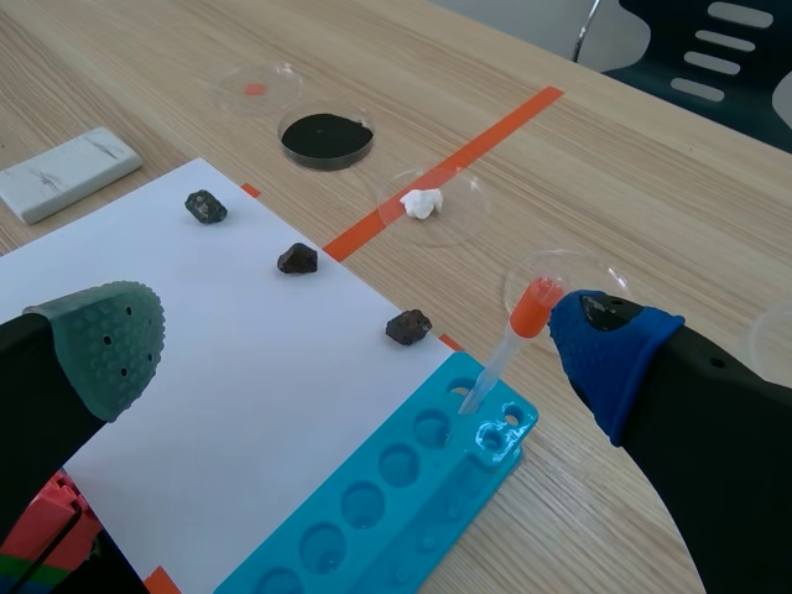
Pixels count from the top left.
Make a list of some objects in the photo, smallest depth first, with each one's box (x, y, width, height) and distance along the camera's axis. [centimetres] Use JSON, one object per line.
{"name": "blue plastic tube rack", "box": [215, 353, 322, 241], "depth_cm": 25.3}
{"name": "white paper sheet", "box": [0, 160, 450, 434], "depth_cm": 31.0}
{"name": "dark rock", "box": [386, 309, 46, 36], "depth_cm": 31.5}
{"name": "dark rock", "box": [277, 243, 41, 30], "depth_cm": 35.1}
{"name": "dark rock", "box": [186, 189, 42, 35], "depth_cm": 37.2}
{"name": "petri dish", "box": [504, 249, 128, 105], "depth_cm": 37.2}
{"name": "crumpled white tissue", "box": [400, 189, 43, 30], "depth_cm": 38.9}
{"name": "petri dish", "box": [377, 167, 113, 79], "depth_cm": 40.8}
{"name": "petri dish", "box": [277, 101, 98, 70], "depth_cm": 45.4}
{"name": "petri dish", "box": [215, 63, 87, 53], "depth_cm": 49.7}
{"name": "dark plastic chair", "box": [605, 0, 187, 152], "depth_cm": 88.4}

